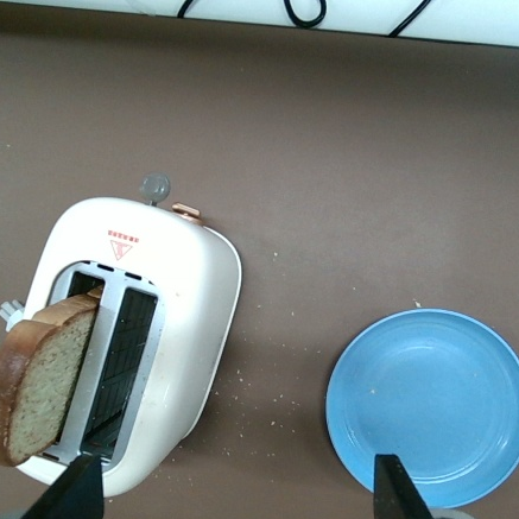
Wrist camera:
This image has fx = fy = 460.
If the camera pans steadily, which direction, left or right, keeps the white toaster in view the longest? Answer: Left.
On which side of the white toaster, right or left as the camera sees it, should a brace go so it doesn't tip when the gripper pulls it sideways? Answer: Right.
